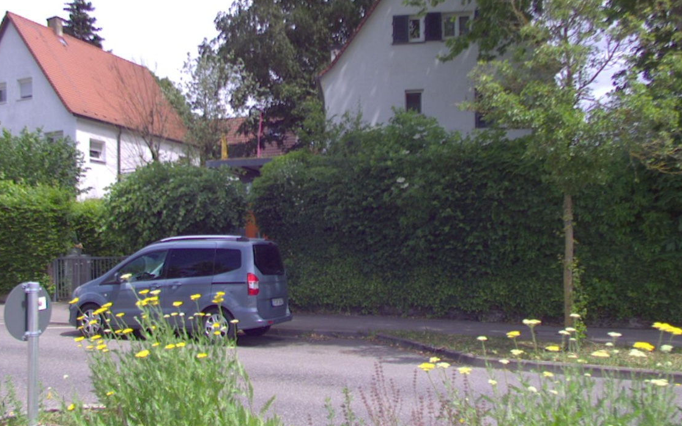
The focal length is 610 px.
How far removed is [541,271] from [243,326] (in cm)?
560

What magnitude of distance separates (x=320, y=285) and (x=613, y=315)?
549 centimetres

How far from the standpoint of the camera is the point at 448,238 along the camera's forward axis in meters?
11.9

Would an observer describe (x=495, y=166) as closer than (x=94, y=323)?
No

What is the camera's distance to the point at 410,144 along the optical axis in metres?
12.4

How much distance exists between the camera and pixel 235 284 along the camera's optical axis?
31.4 feet

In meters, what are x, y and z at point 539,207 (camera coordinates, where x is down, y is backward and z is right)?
(-0.09, -11.31, 3.48)

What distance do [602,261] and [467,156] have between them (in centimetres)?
294

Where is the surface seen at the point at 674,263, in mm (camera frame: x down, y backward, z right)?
(830, -10720, 5470)

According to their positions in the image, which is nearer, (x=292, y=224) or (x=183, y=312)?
(x=183, y=312)

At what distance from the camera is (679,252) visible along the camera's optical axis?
10697mm

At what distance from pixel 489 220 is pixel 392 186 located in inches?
74.8

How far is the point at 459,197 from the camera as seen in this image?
462 inches

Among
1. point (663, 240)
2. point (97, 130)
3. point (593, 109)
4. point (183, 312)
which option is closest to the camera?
point (593, 109)

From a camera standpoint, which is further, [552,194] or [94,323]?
[552,194]

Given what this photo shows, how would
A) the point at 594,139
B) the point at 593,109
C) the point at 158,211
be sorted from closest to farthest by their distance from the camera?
1. the point at 594,139
2. the point at 593,109
3. the point at 158,211

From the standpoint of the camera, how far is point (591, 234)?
11.2 meters

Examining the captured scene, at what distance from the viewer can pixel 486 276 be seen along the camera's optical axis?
38.9ft

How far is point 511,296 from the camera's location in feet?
38.3

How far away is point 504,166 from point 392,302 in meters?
3.34

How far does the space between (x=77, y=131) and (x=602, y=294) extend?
2134 centimetres

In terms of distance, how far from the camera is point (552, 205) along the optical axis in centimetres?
1127

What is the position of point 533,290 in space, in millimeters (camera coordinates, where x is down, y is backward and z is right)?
(1382, -11605, 3485)
